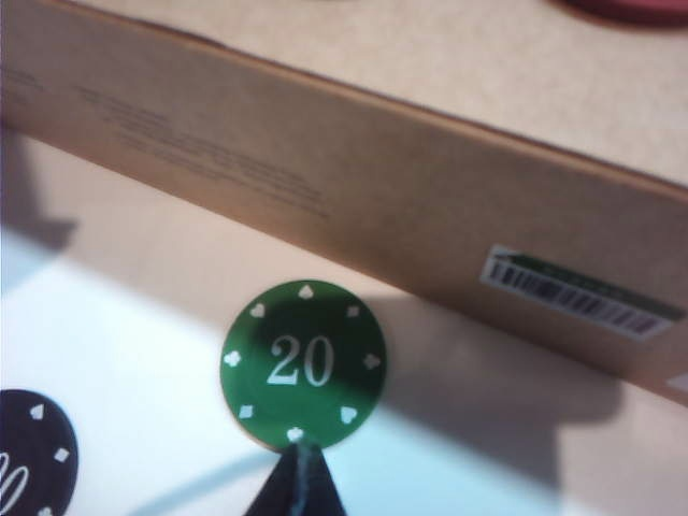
Is the pointing axis of your fingers within 1.3 inches of the box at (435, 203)?
No
How big is the gap between the gripper tips and the green chip, in inches?
About 0.8 inches
